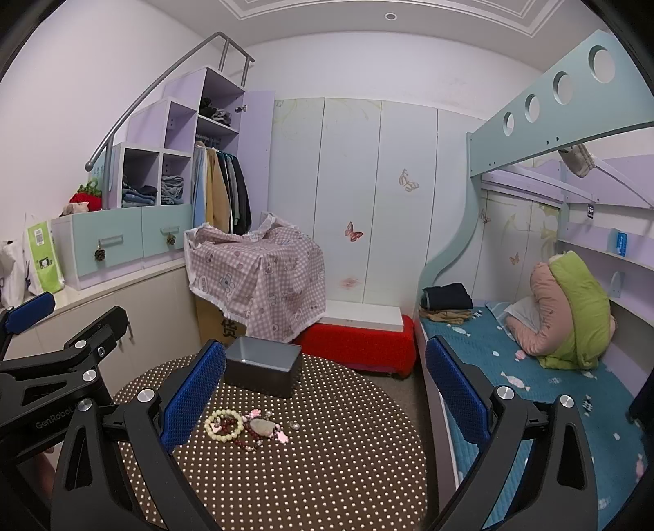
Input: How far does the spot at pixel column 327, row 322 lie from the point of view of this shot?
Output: 1.57 m
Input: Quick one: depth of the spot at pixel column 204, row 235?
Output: 1.23 m
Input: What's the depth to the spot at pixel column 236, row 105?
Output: 1.56 m
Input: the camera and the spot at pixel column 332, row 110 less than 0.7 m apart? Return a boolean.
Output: False
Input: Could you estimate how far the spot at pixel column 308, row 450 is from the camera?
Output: 0.32 m
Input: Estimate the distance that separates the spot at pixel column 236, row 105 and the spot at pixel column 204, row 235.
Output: 1.15 m
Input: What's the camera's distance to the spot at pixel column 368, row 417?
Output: 0.39 m
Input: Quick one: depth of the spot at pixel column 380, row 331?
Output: 1.49 m
